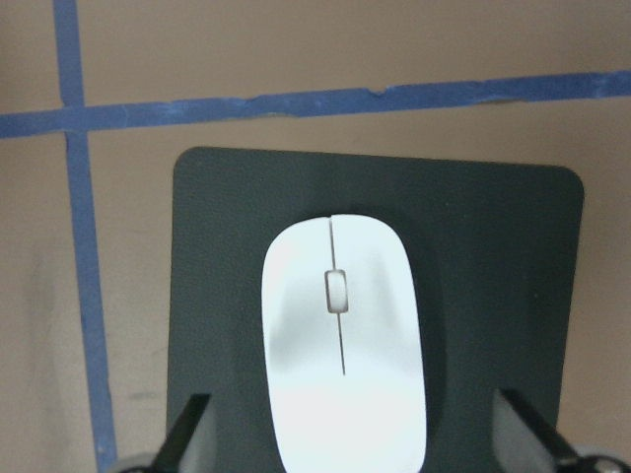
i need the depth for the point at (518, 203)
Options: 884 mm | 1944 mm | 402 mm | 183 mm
183 mm

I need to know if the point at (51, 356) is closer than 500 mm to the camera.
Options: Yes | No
Yes

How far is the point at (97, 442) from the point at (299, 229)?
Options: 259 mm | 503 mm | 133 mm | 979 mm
133 mm

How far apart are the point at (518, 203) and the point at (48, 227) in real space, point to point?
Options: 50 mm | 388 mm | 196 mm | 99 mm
196 mm

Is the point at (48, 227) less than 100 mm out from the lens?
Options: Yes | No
No

